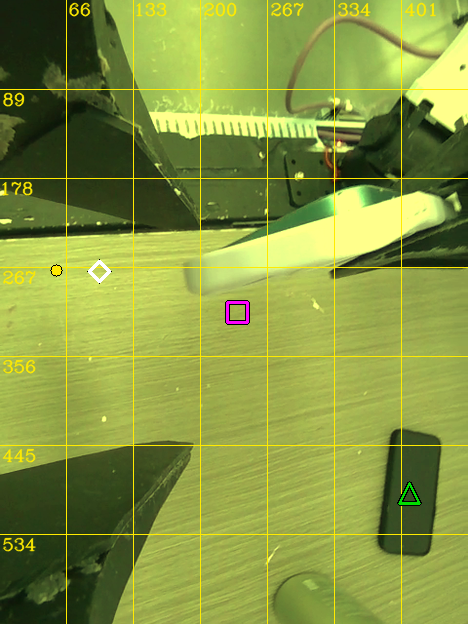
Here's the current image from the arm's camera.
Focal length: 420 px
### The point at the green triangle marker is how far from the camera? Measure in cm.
Depth: 50.9 cm.

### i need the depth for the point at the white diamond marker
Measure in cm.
Maybe 44.3 cm.

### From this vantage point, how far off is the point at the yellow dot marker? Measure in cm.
Looks like 42.9 cm.

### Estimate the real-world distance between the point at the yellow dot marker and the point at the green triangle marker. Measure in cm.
Estimated: 48.8 cm.

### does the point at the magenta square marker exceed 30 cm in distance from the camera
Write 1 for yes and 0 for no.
1

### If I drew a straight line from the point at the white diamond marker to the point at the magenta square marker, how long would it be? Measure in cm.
Just about 15.6 cm.

